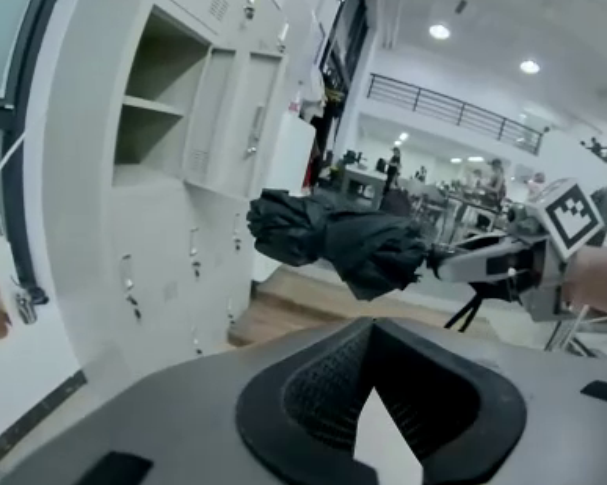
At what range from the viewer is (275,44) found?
81.6 centimetres

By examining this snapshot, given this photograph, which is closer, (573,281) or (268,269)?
(573,281)

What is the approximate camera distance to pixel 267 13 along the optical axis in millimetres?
666

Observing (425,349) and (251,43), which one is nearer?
(425,349)

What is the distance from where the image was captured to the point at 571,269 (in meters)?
0.153

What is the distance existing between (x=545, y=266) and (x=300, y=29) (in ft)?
4.407

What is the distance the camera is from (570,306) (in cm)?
16.6

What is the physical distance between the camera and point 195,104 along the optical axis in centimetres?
64.0

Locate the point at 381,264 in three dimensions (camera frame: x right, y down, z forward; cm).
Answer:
(8.6, 2.6, 25.5)

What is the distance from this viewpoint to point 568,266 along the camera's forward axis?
152 mm

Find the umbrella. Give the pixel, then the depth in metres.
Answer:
(338, 244), 0.269 metres

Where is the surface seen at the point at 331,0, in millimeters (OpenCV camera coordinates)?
(140, -2560, 1762)

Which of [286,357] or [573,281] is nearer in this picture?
[286,357]

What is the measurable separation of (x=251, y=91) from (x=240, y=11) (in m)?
0.325

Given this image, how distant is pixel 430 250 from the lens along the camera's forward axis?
0.780 ft

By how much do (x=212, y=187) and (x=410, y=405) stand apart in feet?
2.368

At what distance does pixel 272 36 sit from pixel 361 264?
1.011 metres

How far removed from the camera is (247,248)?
1.318 meters
